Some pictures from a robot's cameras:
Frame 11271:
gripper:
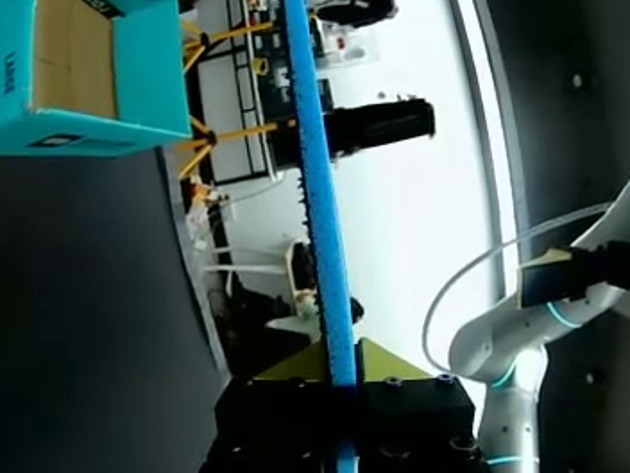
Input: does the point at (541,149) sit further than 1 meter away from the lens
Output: yes
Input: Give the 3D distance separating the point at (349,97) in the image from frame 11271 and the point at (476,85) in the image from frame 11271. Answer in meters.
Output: 1.12 meters
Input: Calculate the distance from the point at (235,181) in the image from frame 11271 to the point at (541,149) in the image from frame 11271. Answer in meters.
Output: 2.60 meters
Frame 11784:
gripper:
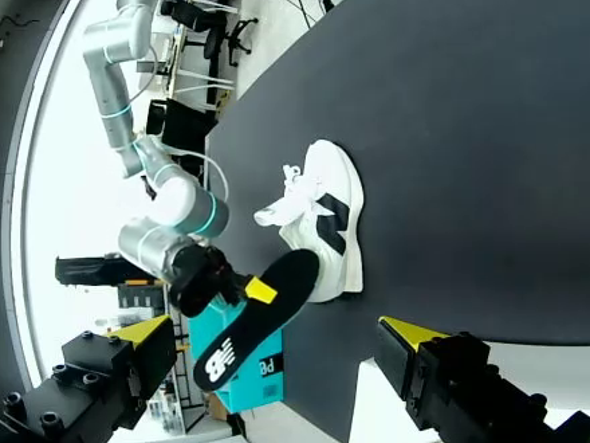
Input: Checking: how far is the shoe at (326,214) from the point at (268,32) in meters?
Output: 2.73 meters
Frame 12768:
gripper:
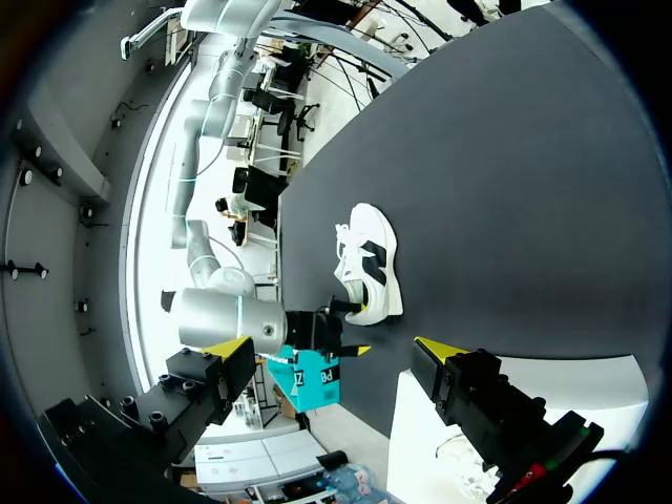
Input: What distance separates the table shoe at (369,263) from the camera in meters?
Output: 0.46 meters
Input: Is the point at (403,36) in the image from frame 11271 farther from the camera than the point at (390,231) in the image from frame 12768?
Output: yes
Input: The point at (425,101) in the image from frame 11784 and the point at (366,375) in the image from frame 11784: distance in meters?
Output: 0.38 meters
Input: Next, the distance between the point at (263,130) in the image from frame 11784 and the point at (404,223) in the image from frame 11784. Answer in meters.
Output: 0.53 meters
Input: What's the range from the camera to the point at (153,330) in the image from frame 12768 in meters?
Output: 2.44 meters
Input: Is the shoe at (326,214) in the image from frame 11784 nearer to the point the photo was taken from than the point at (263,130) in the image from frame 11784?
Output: yes
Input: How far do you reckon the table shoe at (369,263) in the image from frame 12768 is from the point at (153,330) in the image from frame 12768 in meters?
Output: 3.67 meters
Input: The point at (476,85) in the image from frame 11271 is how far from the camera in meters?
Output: 2.84 meters
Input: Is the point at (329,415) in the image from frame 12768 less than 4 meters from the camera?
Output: yes
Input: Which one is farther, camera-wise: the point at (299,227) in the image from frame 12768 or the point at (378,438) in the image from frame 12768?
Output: the point at (378,438) in the image from frame 12768
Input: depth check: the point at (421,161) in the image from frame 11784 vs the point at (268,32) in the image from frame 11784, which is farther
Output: the point at (268,32) in the image from frame 11784
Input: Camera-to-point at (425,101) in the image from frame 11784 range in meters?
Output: 0.37 meters
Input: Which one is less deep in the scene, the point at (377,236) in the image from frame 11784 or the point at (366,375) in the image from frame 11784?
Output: the point at (366,375) in the image from frame 11784
